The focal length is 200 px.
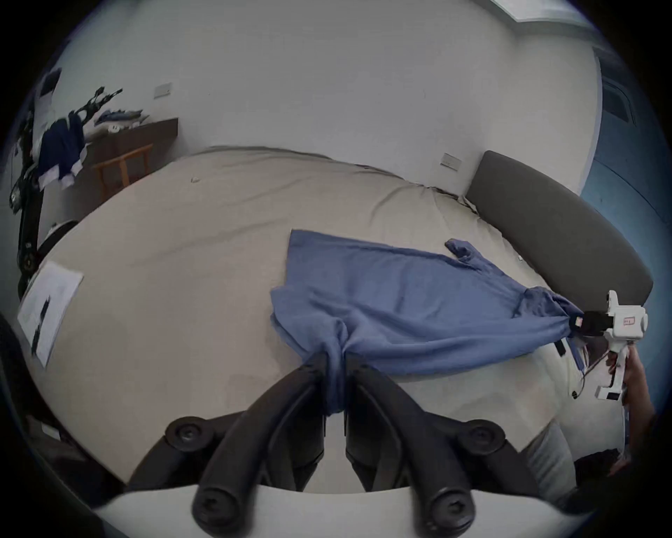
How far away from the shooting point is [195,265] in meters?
0.286

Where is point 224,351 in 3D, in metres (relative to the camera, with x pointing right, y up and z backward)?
(-0.136, -0.099, -0.203)

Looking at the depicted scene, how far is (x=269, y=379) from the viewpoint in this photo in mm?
195

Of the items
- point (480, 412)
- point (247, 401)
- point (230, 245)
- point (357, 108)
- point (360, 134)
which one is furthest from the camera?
point (360, 134)

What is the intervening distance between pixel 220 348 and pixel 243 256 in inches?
6.91

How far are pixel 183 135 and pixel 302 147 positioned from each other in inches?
35.72

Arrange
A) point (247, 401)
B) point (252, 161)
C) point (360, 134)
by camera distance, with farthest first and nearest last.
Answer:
1. point (360, 134)
2. point (252, 161)
3. point (247, 401)

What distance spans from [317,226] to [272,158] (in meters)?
0.715

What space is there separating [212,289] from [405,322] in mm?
287

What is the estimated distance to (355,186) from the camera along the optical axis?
0.788m

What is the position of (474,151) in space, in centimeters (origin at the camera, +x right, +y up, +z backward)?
(107.0, 91.4, -111.9)

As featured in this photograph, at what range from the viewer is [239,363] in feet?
0.653

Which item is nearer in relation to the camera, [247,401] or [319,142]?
[247,401]

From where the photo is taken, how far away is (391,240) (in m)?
0.501

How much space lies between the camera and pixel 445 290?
0.354 meters

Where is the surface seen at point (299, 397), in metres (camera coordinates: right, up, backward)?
(-0.015, -0.051, -0.068)

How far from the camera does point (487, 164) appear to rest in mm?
1074

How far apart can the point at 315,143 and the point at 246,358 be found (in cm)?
130.5

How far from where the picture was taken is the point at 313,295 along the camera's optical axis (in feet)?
0.894

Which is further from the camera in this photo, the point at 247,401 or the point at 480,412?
the point at 480,412

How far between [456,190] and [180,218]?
1.756m

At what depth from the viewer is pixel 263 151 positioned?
102.7cm

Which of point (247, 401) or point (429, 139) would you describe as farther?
point (429, 139)
